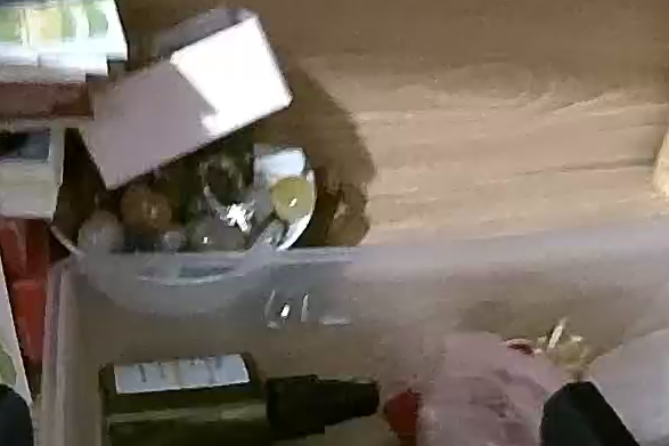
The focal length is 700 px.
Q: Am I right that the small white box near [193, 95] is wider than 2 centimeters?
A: yes
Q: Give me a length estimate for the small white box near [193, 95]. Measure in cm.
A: Judging from the image, the small white box near [193, 95] is about 7.1 centimeters long.
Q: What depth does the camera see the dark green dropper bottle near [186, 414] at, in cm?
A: From the viewpoint of this photo, the dark green dropper bottle near [186, 414] is 20.7 centimeters away.
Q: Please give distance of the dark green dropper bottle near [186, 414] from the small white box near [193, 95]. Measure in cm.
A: From the dark green dropper bottle near [186, 414] to the small white box near [193, 95] it is 10.5 centimeters.
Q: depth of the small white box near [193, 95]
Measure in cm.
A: The picture puts the small white box near [193, 95] at a depth of 23.4 centimeters.
